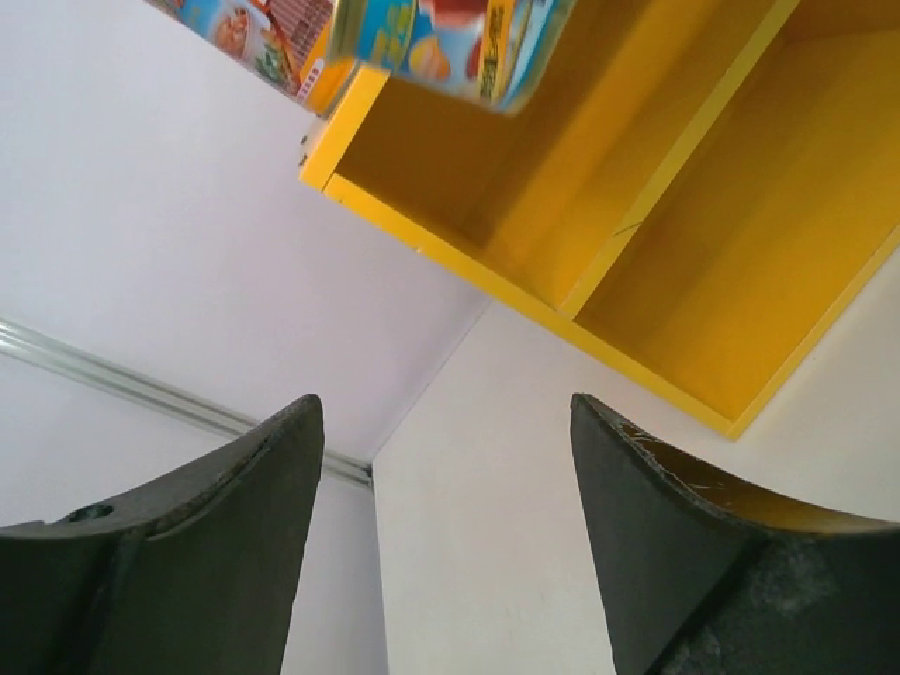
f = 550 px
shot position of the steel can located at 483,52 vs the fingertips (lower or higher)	higher
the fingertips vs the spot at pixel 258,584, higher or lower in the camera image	higher
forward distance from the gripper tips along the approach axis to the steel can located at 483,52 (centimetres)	5.2
